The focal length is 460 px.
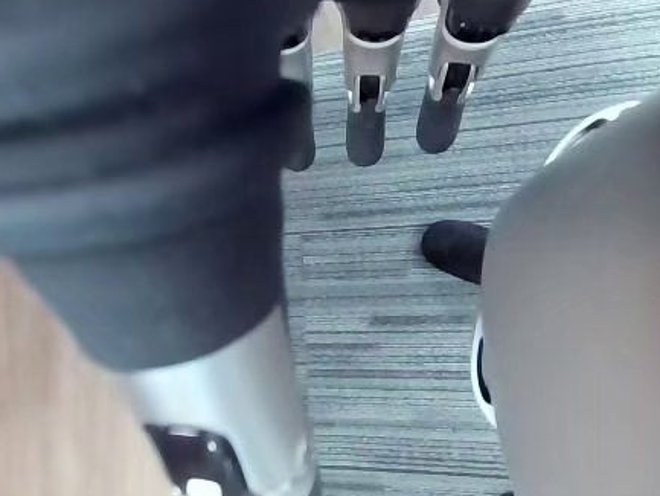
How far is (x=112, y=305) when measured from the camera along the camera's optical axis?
0.043 meters

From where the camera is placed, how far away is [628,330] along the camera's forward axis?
0.106 m

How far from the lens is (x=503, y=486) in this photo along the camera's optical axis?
56.6 centimetres

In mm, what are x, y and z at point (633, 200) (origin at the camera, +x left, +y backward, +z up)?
(-70, -112, 11)

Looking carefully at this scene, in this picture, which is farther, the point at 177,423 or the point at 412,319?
the point at 412,319

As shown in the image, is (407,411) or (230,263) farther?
(407,411)

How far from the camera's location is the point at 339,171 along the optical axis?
636mm

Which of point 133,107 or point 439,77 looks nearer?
point 133,107

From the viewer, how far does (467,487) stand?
0.574m

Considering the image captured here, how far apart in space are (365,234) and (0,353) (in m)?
0.545

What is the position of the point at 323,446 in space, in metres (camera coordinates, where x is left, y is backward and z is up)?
(0.009, -0.615, -0.267)

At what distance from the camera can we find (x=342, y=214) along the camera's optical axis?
0.631 m

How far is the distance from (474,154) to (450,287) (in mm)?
170

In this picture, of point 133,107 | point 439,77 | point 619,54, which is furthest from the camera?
point 619,54

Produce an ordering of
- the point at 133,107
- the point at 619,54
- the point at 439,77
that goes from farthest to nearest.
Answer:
the point at 619,54
the point at 439,77
the point at 133,107

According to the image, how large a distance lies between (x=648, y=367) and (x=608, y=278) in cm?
2.2

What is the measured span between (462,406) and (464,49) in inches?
20.91

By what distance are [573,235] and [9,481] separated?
0.790m

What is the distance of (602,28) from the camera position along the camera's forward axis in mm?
580

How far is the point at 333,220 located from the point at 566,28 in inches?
14.43

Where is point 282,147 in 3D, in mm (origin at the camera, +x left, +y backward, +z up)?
(5, -48, 10)

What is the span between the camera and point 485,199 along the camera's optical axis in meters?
0.595

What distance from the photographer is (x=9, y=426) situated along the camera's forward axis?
632 mm
